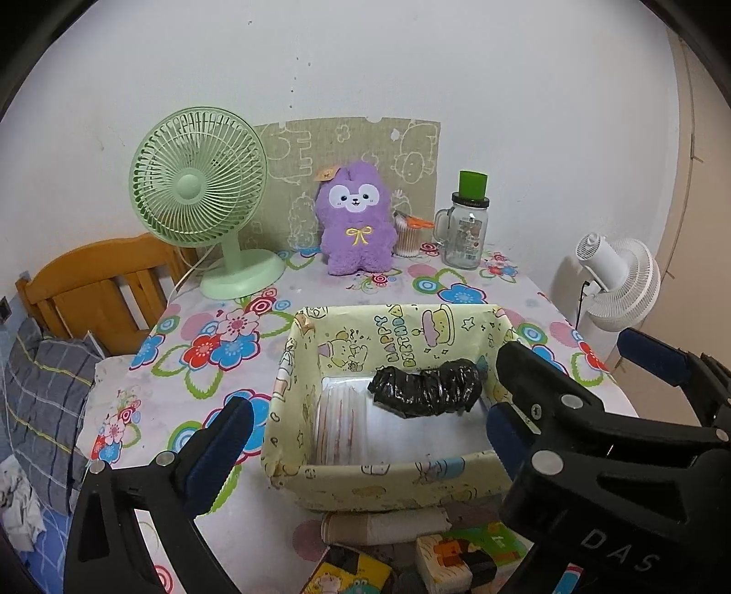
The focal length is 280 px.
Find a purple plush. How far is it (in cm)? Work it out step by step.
Position in the image: (354, 203)
Endpoints: (321, 223), (388, 214)
Span in pixels = sqrt((388 - 321)^2 + (223 - 214)^2) = 68 px
Real span: about 12.1 cm
Distance from the camera = focal length * real span / span in pixels = 280 * 12.1 / 68 = 49.8 cm
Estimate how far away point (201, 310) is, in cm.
41.3
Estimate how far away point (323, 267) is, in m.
0.522
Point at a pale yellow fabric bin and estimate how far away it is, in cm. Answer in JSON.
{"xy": [351, 341], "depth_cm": 26.1}
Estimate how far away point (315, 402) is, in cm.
25.0
